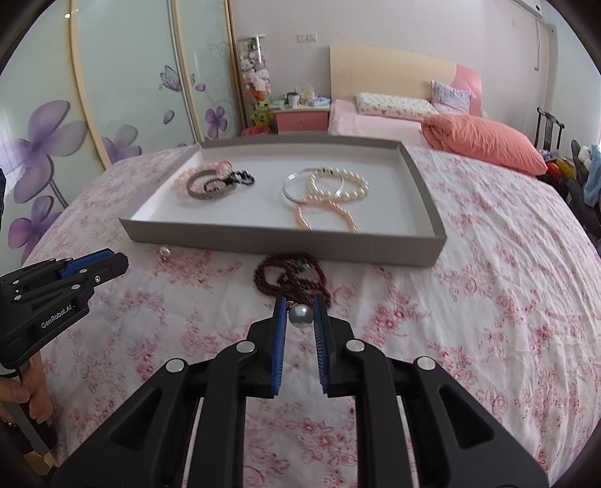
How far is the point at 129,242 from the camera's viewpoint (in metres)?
0.225

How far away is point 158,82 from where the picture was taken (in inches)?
35.50

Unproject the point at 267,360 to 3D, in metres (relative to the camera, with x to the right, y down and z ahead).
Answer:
(-0.011, 0.039, 0.069)

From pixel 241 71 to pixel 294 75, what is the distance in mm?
484

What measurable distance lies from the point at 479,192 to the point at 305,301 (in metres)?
0.285

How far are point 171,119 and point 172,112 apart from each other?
0.055 m

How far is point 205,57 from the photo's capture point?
120.8cm

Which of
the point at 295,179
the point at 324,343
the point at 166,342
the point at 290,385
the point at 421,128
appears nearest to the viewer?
the point at 324,343

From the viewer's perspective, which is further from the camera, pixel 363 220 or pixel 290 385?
pixel 363 220

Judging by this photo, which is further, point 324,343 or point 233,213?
point 233,213

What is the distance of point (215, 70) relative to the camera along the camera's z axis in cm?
139.3

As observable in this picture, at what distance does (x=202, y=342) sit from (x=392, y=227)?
0.191m

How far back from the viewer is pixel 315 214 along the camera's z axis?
23.0 centimetres

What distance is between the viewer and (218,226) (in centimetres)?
17.7

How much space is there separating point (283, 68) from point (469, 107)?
177.5cm

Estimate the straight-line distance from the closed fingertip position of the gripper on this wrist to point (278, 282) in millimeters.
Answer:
47

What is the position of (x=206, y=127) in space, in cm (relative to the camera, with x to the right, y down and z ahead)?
(-69.6, -86.2, 147.0)

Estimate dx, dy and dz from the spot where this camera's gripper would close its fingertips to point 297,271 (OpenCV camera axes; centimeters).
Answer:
(-0.3, -1.5, 4.5)

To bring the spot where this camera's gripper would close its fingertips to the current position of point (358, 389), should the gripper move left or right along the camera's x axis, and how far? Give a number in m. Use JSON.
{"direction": "right", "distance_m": 0.017}

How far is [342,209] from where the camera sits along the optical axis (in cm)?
22.5

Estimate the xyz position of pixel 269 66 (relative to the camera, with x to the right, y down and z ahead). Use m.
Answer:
(-0.285, -1.633, 1.666)

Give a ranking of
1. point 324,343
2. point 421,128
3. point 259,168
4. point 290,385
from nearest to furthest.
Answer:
point 324,343, point 290,385, point 259,168, point 421,128

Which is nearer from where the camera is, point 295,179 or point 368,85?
point 295,179

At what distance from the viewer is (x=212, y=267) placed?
0.193 meters

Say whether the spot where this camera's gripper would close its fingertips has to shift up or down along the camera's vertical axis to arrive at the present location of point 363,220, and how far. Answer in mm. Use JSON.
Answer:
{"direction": "up", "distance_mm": 59}

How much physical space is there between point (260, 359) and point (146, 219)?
0.263 meters

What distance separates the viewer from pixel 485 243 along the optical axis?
0.609 feet
